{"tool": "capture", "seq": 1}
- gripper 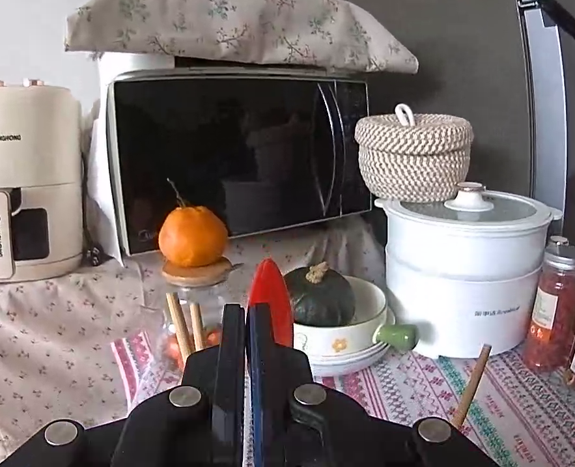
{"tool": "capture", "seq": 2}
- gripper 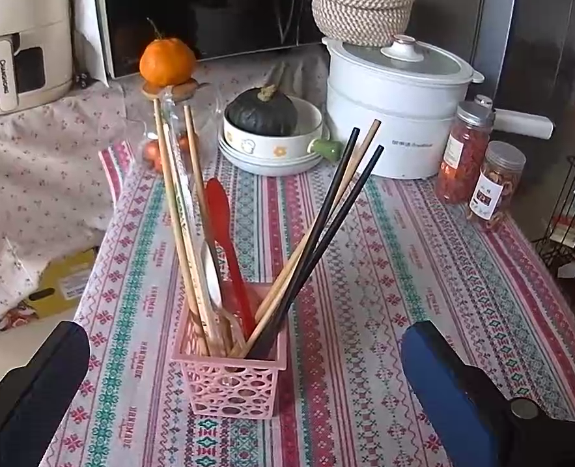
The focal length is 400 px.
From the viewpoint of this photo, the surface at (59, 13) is 21.0 inches away.
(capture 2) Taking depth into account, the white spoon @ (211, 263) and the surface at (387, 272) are 10.4 inches apart.
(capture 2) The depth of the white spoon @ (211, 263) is 10.9 inches.
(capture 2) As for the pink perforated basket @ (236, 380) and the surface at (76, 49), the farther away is the surface at (76, 49).
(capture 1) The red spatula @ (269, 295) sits 5.4 inches from the camera.
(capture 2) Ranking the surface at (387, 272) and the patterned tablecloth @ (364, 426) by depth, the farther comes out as the surface at (387, 272).
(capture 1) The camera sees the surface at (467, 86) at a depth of 28.2 inches.
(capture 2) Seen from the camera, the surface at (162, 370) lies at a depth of 13.8 inches.
